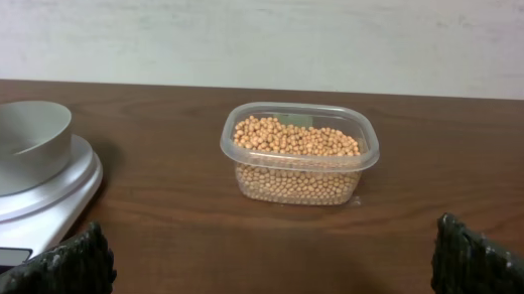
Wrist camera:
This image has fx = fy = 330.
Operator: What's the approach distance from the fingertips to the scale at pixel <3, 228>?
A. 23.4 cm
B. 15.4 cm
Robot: B. 15.4 cm
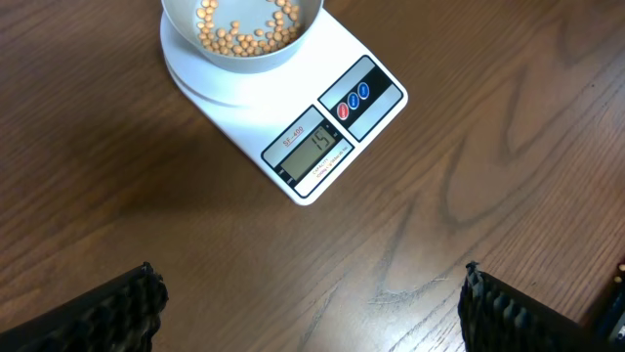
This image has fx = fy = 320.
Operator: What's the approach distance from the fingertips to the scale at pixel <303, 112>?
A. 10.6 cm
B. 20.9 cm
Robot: B. 20.9 cm
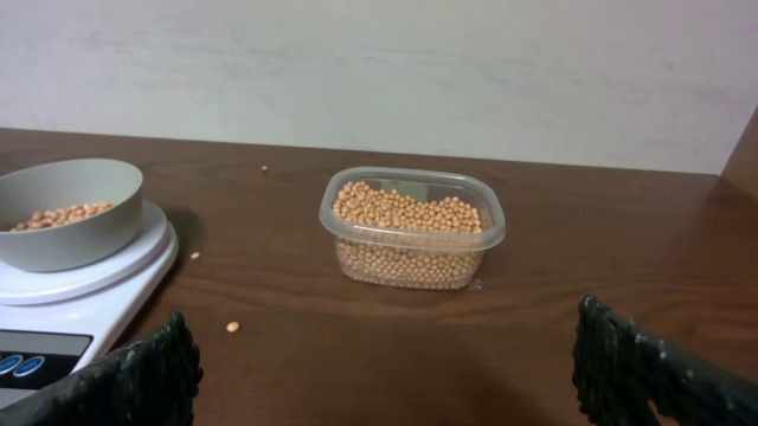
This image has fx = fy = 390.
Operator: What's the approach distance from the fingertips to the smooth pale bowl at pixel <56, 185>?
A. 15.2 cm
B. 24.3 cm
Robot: B. 24.3 cm
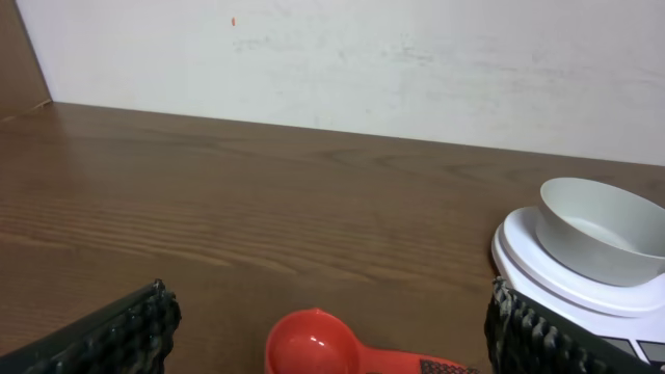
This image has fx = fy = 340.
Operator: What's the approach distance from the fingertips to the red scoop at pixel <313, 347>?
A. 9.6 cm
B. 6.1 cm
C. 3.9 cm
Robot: A. 9.6 cm
